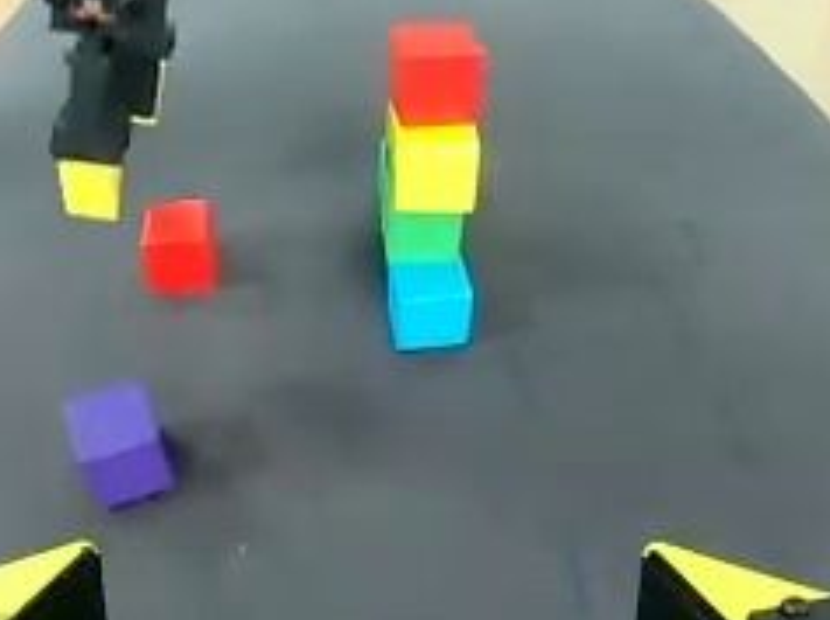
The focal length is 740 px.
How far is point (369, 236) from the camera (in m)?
0.36
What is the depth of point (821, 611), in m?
0.07
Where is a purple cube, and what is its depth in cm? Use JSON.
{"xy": [113, 425], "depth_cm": 23.9}
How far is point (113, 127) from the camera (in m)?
0.25
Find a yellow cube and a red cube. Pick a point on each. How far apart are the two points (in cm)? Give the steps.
Yellow cube: pixel (439, 155), depth ≈ 26.4 cm
Red cube: pixel (432, 50), depth ≈ 25.4 cm
Difference across the image ≈ 3.7 cm
Depth difference = 26.4 − 25.4 = 1.0 cm
Total distance = √(difference across the image² + depth difference²) = √(3.7² + 1.0²) = 3.8 cm
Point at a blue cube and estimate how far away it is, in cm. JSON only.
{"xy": [432, 295], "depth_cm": 29.3}
